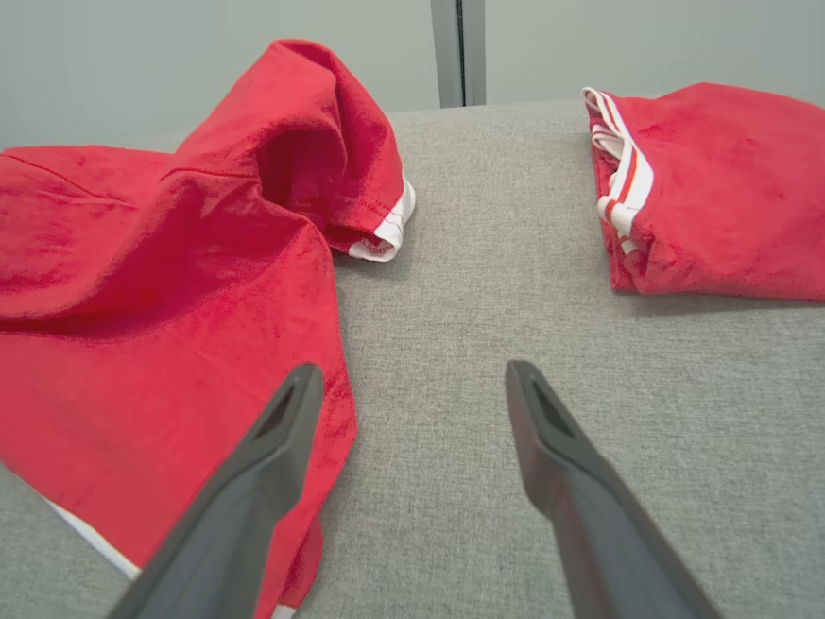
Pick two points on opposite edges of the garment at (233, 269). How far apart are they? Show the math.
Physical size: about 23.1 cm
Endpoints: (38, 490), (377, 107)
Size in pixels = sqrt((377 - 38)^2 + (490 - 107)^2) = 511 px
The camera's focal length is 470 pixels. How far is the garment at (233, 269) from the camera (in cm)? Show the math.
Depth = focal length * physical size / size in pixels = 470 * 23.1 / 511 = 21.2 cm
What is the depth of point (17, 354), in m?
0.222
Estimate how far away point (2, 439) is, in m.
0.203
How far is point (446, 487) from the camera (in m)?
0.172
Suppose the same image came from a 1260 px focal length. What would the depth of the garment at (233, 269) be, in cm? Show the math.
Depth = focal length * physical size / size in pixels = 1260 * 23.1 / 511 = 57.0 cm
